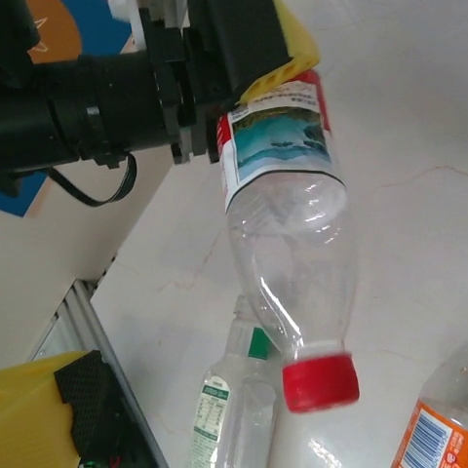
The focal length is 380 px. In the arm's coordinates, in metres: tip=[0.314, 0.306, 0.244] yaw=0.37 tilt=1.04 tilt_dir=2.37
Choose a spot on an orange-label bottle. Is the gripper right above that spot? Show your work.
Orange-label bottle: at (436, 443)
Where the gripper would land: (459, 395)
Gap right in the image ≈ -0.014 m
Gap up in the image ≈ -0.025 m
Image right, in the arm's axes = (cos(yaw), sin(yaw)) = (cos(0.37), sin(0.37)) = (0.932, 0.362)
Image up, in the arm's axes = (-sin(yaw), cos(yaw)) = (-0.362, 0.932)
Move = gap right × image right + gap up × image up = -0.014 × (0.932, 0.362) + (-0.025) × (-0.362, 0.932) = (-0.004, -0.028) m
Goal = tip + move = (0.314, 0.306) + (-0.004, -0.028) = (0.310, 0.278) m
Distance to move = √((-0.004)² + (-0.028)²) = 0.028 m
Lined up (within 0.02 m)? 0.028 ≥ 0.02, so no
